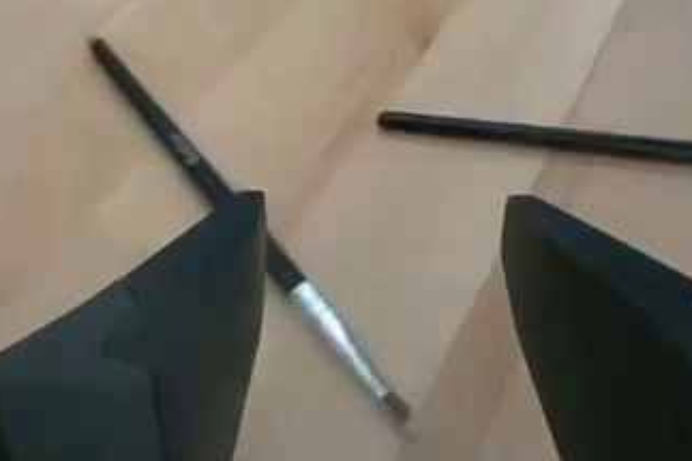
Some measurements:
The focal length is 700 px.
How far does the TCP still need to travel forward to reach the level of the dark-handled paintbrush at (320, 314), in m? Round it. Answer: approximately 0.04 m
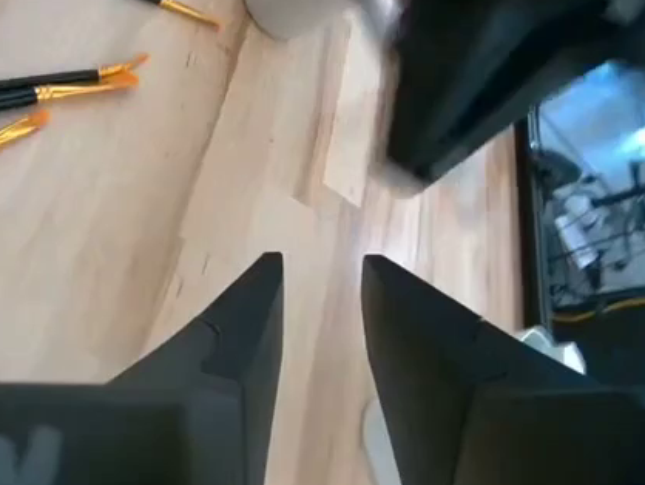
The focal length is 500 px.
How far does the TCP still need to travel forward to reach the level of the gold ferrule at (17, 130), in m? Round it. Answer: approximately 0.13 m
